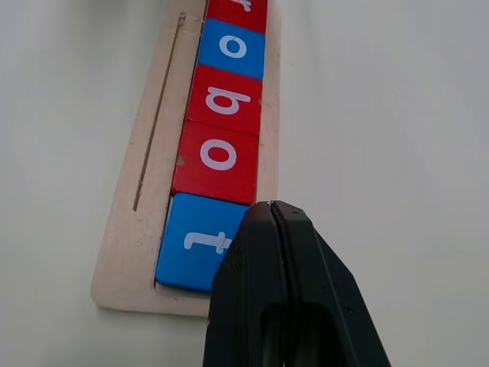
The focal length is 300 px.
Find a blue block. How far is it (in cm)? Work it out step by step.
Pixel: (202, 225)
Edges: (188, 287), (211, 199)
Size in the image = sqrt((211 - 188)^2 + (287 - 199)^2) = 91 px
Physical size ≈ 3.2 cm
Distance = focal length * physical size / size in the image = 300 * 3.2 / 91 = 10.5 cm
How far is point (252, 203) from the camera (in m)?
0.120
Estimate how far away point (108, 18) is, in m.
0.147
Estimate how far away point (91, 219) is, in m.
0.109
